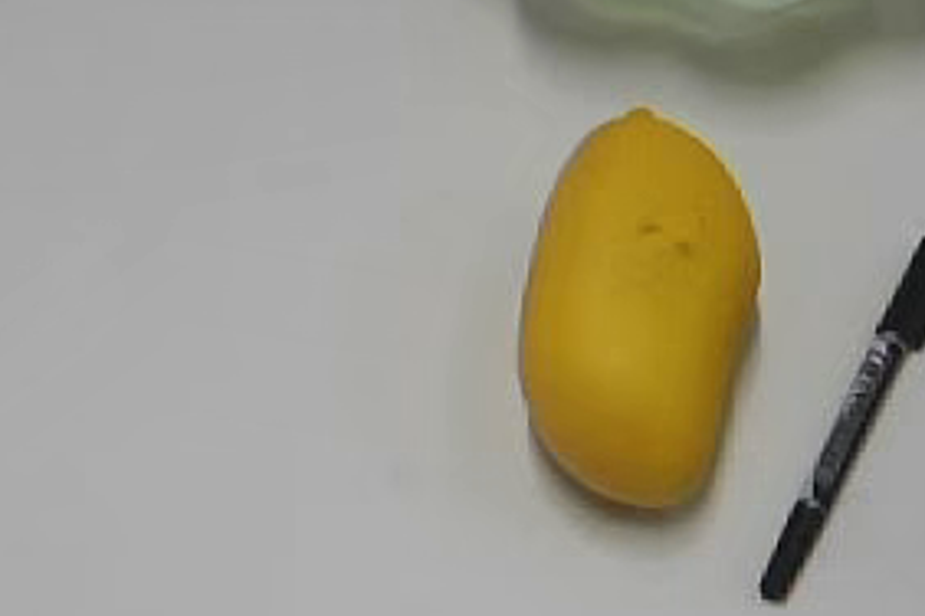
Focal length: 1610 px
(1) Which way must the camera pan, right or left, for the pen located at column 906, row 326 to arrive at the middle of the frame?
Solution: Right.
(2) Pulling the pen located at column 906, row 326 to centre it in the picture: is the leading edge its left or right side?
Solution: Left.
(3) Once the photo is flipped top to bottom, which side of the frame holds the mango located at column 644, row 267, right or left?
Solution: Right.
